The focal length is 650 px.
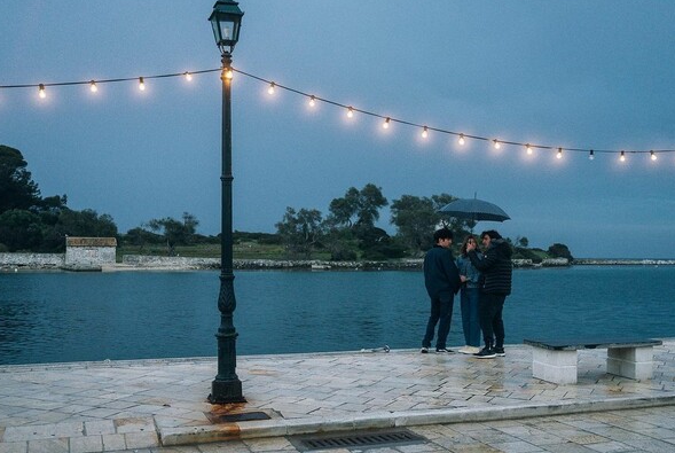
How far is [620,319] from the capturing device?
41.9 metres

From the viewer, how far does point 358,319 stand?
37426 mm

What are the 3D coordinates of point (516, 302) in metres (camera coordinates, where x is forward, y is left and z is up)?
(53.90, -14.89, -6.30)

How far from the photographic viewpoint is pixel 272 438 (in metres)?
5.80

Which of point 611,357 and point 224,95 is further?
point 611,357

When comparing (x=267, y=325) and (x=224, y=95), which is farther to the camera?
(x=267, y=325)

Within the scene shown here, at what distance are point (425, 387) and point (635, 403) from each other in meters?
2.28

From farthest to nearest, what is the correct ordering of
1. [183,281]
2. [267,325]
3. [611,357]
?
[183,281], [267,325], [611,357]

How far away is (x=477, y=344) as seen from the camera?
34.3 ft

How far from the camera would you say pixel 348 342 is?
27.1 metres

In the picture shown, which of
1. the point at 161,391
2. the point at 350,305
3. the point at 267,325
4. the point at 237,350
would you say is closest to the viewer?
the point at 161,391

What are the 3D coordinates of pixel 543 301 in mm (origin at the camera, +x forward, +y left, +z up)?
(56378, -17973, -6493)

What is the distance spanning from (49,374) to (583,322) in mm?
36341

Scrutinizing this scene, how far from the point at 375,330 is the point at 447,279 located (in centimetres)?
2184

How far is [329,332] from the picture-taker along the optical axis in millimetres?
31059

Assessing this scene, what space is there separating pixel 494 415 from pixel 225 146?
4.05 m

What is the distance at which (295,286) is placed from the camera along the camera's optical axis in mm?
70372

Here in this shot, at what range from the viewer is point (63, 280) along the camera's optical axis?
7500 cm

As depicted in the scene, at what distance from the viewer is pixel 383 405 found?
6.72m

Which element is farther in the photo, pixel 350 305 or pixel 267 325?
pixel 350 305

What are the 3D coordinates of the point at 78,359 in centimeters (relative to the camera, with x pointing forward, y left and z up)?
(2202, 884, -454)

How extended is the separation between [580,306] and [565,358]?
1835 inches

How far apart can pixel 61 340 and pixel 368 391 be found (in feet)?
76.5
